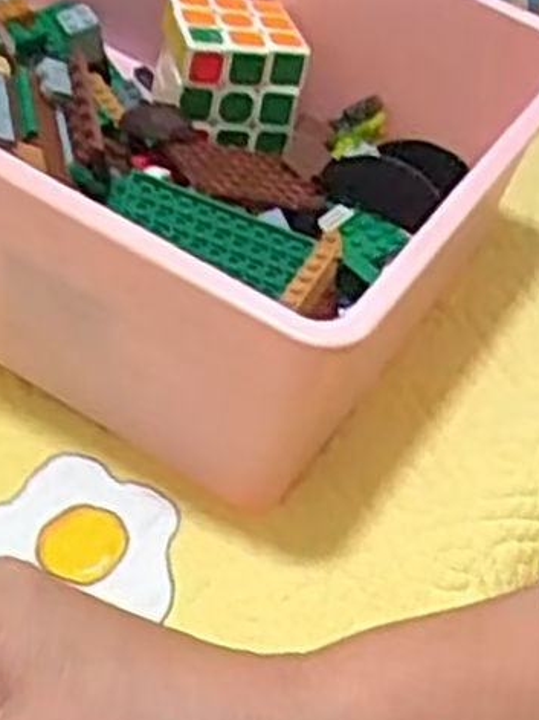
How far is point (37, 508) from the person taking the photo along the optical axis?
42.3 centimetres

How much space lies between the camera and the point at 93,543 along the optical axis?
1.362 ft

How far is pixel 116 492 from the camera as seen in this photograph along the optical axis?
433 mm

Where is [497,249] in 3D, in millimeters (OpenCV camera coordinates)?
(108, -52, 573)

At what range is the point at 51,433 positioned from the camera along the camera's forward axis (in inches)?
17.82

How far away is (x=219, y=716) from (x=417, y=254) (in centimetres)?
17.9

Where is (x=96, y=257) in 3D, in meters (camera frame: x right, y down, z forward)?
(-0.058, -0.034, 0.394)

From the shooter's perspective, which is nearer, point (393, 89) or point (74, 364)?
point (74, 364)

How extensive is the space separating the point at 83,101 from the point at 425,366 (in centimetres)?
17.8

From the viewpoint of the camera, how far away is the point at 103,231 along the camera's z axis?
376 mm

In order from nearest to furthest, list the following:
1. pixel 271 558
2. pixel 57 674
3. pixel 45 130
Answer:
1. pixel 57 674
2. pixel 271 558
3. pixel 45 130

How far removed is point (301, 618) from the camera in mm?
403

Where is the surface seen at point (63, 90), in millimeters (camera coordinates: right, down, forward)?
(-82, -106, 477)

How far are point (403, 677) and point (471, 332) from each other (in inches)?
10.64

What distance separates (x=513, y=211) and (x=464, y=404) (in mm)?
137

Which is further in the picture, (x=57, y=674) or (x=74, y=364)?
(x=74, y=364)

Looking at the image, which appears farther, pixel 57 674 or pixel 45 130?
pixel 45 130

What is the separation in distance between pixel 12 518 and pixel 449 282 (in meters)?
0.240

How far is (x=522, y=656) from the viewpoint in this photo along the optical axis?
280 millimetres

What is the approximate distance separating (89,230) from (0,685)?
0.162 m

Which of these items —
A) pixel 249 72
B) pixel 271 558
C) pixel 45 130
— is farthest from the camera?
pixel 249 72

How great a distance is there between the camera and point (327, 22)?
559mm

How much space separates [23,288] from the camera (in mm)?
431
